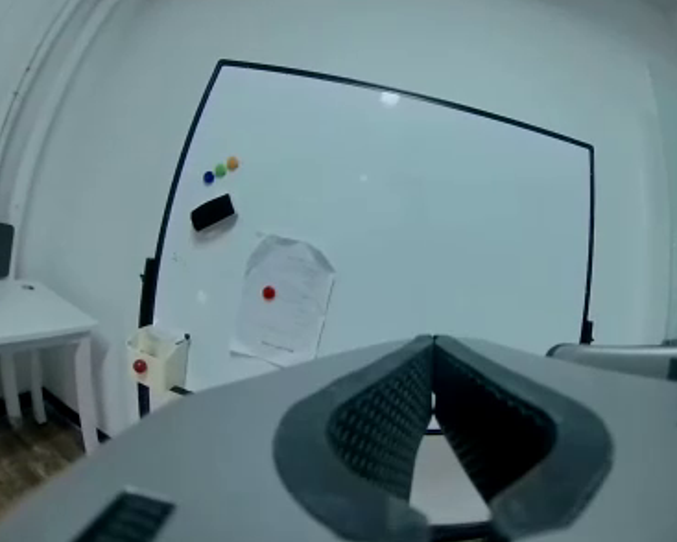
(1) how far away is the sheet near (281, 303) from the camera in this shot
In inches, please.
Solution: Depth: 27.1 in.
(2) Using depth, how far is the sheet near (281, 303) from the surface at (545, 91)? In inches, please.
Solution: Just about 52.6 in.
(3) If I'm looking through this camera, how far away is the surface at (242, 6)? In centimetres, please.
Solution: Around 104.6 cm.
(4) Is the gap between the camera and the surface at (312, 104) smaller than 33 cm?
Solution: no
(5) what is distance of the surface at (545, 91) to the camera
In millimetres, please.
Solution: It's 821 mm away.
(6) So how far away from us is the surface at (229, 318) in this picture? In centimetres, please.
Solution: About 70.6 cm.
